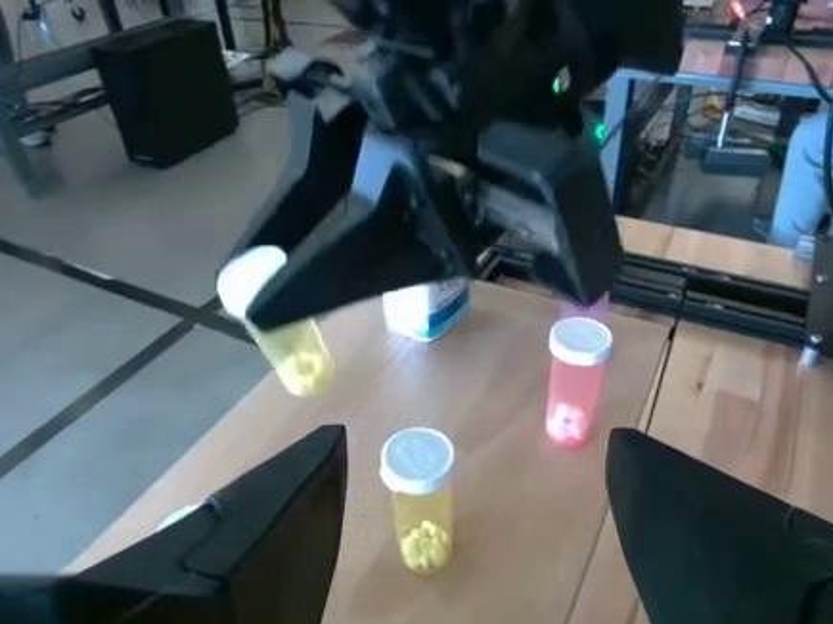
the pink bottle at (x=577, y=381) forward distance from tips along the approach axis:
15.9 centimeters
the pink bottle at (x=577, y=381) lateral displacement from the jaws:
5.3 centimeters to the right
